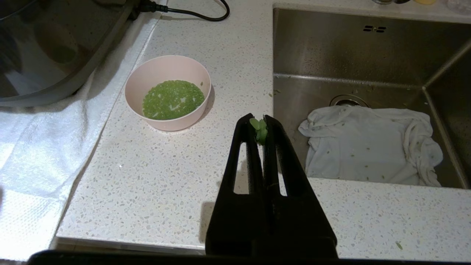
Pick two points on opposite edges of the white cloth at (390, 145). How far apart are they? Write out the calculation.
Physical size ≈ 29.9 cm
Edge pixels: (308, 140), (440, 149)
Size in the image = √((440 − 308)² + (149 − 140)²) = 132 px
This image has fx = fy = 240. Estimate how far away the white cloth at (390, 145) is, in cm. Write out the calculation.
Depth = focal length × physical size / size in the image = 240 × 29.9 / 132 = 54.4 cm
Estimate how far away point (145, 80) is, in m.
0.356
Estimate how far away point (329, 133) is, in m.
0.553
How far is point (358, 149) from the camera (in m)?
0.539
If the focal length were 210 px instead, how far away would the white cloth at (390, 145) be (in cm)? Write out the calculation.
Depth = focal length × physical size / size in the image = 210 × 29.9 / 132 = 47.6 cm
